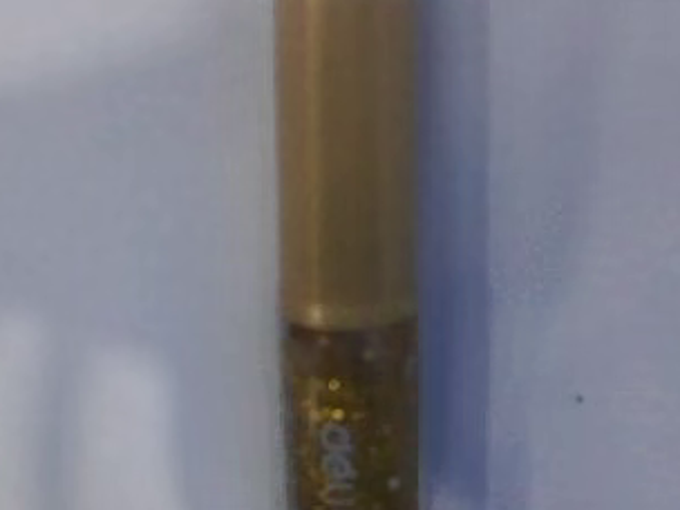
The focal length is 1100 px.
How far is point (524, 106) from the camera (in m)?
0.107
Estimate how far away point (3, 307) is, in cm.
12.5
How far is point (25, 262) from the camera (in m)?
0.122
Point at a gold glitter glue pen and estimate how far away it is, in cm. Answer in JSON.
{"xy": [343, 19], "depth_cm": 9.9}
